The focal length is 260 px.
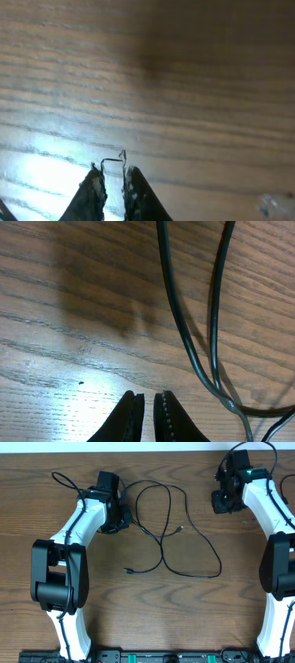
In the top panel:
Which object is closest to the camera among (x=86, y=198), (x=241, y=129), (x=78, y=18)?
(x=86, y=198)

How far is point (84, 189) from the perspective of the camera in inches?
2.96

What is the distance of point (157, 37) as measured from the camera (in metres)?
0.137

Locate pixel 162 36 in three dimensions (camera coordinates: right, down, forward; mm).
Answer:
(8, -40, 138)

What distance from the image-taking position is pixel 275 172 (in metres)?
0.160

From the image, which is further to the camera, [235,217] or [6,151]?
[235,217]

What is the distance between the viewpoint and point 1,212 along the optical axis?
0.154 metres

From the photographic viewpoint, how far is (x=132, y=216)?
0.075 metres

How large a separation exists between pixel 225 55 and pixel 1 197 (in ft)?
0.523

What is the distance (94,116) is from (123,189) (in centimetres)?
4.9

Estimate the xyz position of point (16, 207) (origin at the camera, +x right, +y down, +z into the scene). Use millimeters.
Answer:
(-84, 63, 154)

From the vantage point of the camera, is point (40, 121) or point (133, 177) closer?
point (133, 177)

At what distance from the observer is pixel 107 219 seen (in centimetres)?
16.0

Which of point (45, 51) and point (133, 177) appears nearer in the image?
point (133, 177)

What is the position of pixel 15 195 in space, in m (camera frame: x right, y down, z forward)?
(-0.084, 0.054, 0.152)

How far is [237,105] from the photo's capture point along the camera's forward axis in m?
0.149

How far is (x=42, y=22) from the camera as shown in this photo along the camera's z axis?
13.0 centimetres

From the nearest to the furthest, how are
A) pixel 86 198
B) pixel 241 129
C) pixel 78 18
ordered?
pixel 86 198 → pixel 78 18 → pixel 241 129

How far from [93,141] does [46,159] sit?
0.032m

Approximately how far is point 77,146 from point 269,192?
0.116m

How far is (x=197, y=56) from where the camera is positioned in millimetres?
141

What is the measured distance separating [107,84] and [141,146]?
41mm

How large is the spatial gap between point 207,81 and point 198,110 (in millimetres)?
16
